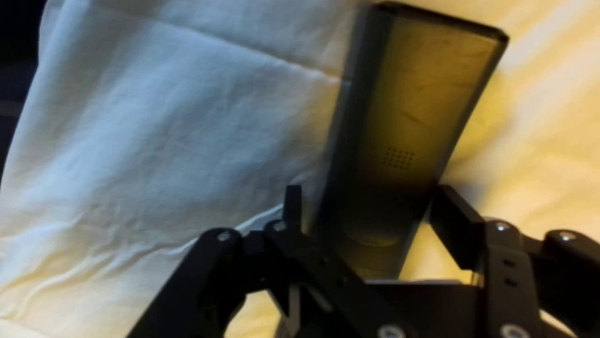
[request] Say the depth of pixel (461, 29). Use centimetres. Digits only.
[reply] 12.8
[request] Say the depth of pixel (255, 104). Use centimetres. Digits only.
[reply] 15.1
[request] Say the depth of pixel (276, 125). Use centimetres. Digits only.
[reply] 15.5
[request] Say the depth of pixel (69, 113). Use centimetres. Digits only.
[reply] 15.2
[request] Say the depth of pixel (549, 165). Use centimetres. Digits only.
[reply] 16.7
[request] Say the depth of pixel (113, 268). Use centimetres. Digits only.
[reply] 17.5
